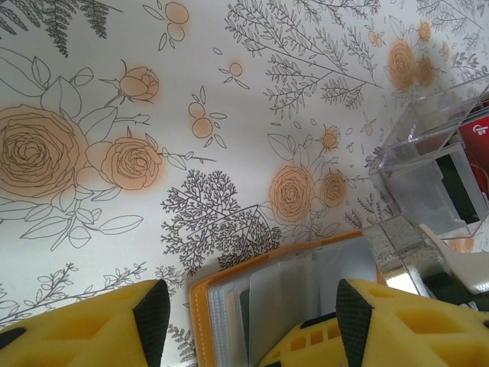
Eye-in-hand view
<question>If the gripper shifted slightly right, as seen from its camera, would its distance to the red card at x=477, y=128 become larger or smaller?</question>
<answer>Smaller.</answer>
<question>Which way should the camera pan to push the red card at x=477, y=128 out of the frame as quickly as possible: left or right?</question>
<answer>Left.</answer>
